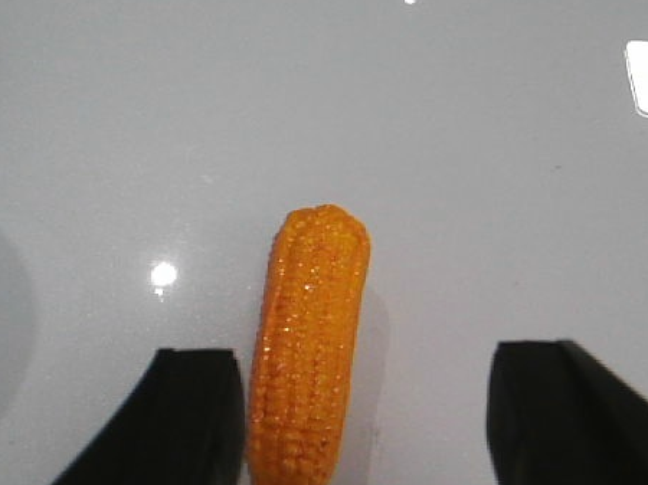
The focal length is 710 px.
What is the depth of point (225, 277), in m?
0.347
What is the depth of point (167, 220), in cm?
36.4
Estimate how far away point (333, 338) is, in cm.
29.0
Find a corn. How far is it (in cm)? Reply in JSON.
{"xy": [320, 254], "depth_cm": 30.9}
